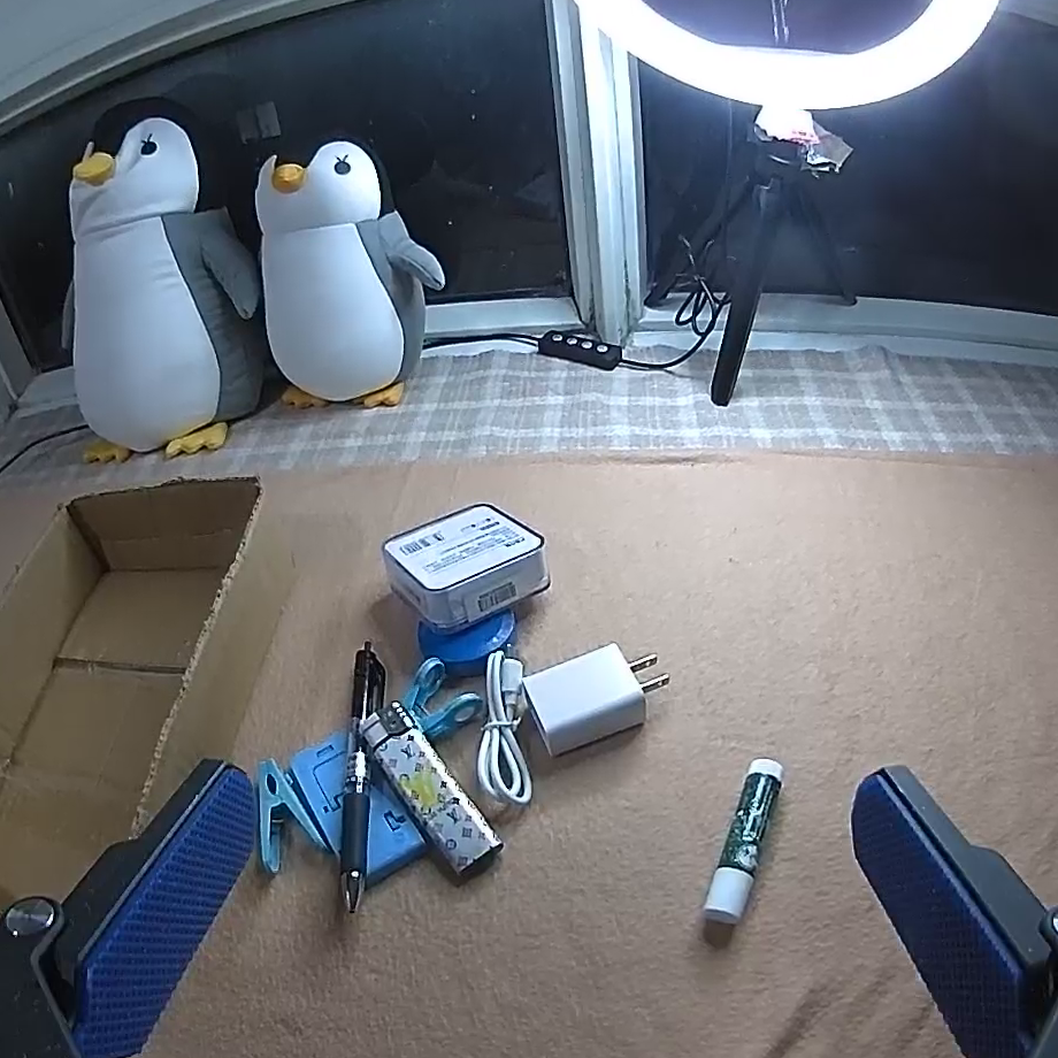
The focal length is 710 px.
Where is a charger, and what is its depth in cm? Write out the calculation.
Position in the image: (584, 698)
Opposite edges: (579, 655), (610, 737)
Size in pixels = √((610 − 579)² + (737 − 655)²) = 88 px
Actual size ≈ 3.9 cm
Depth = focal length × actual size ÷ size in pixels = 710 × 3.9 ÷ 88 = 31.5 cm
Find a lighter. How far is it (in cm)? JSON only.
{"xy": [432, 794], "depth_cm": 28.2}
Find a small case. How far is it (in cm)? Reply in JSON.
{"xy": [466, 560], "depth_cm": 34.6}
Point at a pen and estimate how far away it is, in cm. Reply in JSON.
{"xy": [358, 776], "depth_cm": 29.0}
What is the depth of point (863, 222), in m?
0.512
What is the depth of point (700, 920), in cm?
24.8
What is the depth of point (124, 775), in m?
0.304
